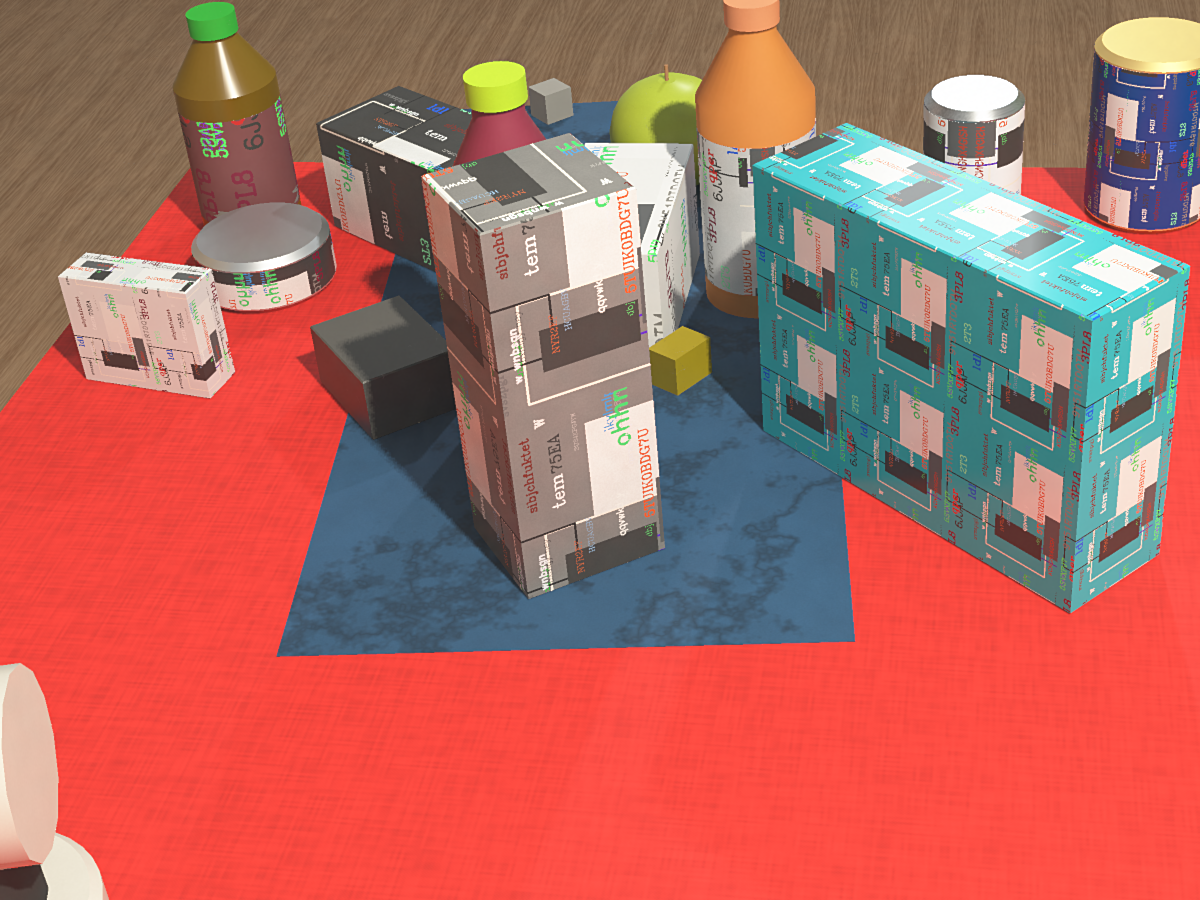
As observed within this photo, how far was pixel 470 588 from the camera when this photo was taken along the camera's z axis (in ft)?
2.999

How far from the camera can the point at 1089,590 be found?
0.864 m

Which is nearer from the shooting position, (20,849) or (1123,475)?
(20,849)

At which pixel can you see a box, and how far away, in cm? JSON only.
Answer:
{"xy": [970, 357], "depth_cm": 84.4}

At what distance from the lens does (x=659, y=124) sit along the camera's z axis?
3.898 feet

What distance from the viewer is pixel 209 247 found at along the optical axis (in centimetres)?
115.1

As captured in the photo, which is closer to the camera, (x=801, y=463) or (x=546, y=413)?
(x=546, y=413)

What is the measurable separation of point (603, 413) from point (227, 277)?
360 millimetres

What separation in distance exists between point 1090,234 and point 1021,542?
0.143 meters

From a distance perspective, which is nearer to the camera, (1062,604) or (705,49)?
(1062,604)

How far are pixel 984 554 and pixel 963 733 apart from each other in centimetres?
11.6

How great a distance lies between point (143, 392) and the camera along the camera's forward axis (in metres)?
1.087

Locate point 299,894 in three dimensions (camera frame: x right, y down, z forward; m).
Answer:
(-0.121, 0.178, 0.762)

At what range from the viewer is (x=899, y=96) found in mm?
2980

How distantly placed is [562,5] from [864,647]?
8.886 ft

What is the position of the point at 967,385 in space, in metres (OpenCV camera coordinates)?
(0.165, -0.029, 0.853)

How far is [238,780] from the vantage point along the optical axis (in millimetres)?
819

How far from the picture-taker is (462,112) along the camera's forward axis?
1187 millimetres
